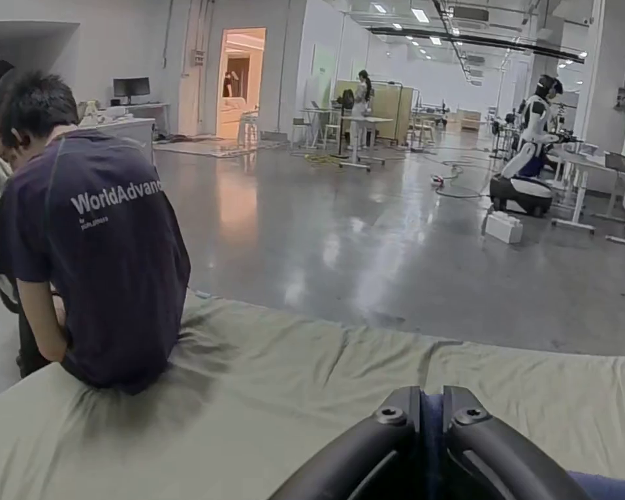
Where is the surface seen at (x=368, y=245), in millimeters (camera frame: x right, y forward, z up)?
(415, 2794, 31)

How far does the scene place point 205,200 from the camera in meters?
3.809

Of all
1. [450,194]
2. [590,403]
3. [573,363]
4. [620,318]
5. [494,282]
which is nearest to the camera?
[590,403]

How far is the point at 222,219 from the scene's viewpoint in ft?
10.778

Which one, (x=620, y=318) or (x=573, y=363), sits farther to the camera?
(x=620, y=318)

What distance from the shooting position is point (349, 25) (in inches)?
254.37

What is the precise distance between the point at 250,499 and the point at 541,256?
2.803 metres

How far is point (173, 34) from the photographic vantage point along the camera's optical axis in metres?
6.191

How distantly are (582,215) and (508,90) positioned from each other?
3203mm

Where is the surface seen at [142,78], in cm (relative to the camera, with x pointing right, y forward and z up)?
(-343.7, 629.3, 305.8)

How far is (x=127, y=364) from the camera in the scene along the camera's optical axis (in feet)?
2.444

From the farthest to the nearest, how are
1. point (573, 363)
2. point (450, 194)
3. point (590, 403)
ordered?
1. point (450, 194)
2. point (573, 363)
3. point (590, 403)

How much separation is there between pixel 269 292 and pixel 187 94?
19.343 ft

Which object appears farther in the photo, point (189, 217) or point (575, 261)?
point (189, 217)

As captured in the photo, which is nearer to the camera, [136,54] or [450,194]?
[450,194]

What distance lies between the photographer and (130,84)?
611.7 cm

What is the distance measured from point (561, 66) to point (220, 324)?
23.137 feet

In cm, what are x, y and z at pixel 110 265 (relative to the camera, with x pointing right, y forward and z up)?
(-40.4, 68.8, -3.4)

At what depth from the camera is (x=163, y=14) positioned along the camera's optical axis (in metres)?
6.074

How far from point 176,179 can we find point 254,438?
440.6cm

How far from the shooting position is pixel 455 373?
29.86 inches

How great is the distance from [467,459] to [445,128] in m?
6.764

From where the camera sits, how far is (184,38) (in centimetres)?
615.5
